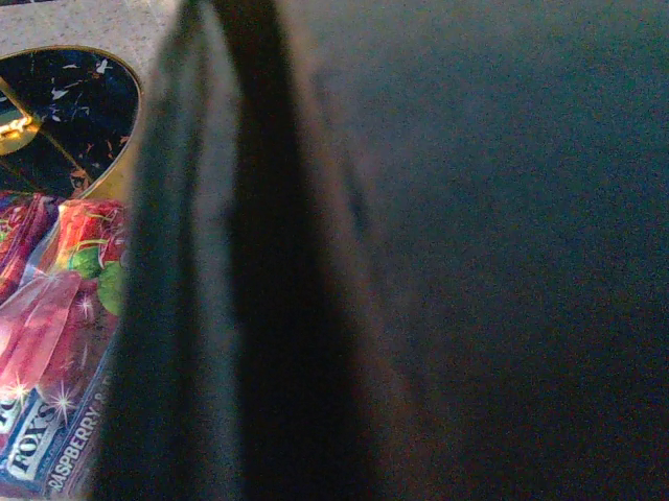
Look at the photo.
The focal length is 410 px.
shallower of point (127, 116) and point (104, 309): point (104, 309)
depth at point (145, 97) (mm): 235
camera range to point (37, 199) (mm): 179
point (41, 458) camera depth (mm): 136
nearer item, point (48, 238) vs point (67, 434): point (67, 434)
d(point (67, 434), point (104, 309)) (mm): 43
